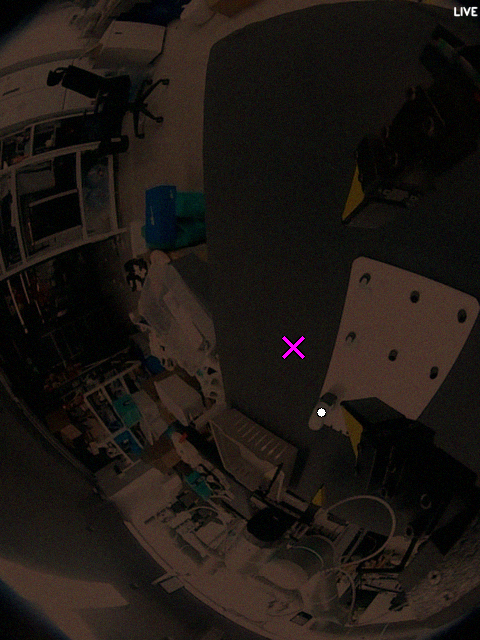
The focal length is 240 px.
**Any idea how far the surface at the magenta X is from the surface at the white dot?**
Around 11.4 centimeters

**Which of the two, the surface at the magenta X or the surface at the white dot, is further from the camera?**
The surface at the magenta X

